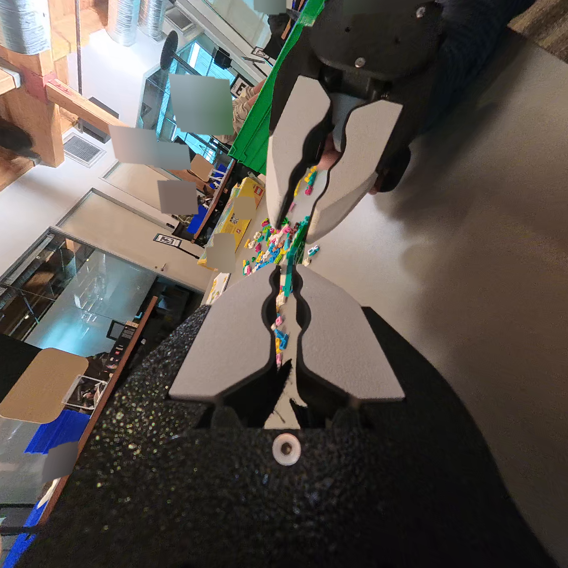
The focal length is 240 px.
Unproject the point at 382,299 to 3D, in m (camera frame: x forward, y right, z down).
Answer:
(0.169, 0.069, 0.011)

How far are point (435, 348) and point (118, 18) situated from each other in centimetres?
572.6

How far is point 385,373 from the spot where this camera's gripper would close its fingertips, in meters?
0.087

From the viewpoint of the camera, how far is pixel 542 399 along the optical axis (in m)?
0.088

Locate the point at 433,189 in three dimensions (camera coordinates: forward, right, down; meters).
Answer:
(0.173, 0.109, -0.069)

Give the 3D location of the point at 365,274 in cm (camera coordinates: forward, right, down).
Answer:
(19.3, 6.6, -0.8)

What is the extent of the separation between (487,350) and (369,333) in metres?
0.067

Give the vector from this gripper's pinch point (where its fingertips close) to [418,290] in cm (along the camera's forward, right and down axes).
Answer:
(0.4, 8.3, 1.4)

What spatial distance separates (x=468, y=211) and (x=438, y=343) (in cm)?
8.3

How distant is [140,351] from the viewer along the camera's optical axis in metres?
1.551

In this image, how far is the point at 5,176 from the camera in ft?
10.596

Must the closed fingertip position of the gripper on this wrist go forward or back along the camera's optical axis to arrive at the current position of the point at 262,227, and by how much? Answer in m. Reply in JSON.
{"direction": "forward", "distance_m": 0.369}

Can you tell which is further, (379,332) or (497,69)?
(497,69)

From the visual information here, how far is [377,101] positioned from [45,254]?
463.3cm

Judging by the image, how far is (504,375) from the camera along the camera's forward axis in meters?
0.099

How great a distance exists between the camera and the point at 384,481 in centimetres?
4.5

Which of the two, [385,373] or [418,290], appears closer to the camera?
[385,373]

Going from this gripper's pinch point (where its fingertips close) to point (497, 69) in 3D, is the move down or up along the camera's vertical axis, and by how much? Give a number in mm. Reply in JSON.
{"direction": "up", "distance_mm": 145}

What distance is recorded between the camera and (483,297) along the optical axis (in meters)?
0.117

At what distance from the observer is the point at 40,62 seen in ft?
8.543

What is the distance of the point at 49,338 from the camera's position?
3004 mm

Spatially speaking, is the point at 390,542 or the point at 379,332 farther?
the point at 379,332

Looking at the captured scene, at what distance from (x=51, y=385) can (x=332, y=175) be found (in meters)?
1.779

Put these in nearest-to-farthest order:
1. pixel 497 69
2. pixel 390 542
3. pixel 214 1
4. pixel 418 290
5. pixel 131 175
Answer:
pixel 390 542
pixel 418 290
pixel 497 69
pixel 131 175
pixel 214 1

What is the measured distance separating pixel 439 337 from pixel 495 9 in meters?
0.228

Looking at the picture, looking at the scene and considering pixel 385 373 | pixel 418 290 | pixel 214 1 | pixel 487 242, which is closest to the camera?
pixel 385 373

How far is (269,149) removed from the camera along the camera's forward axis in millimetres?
147
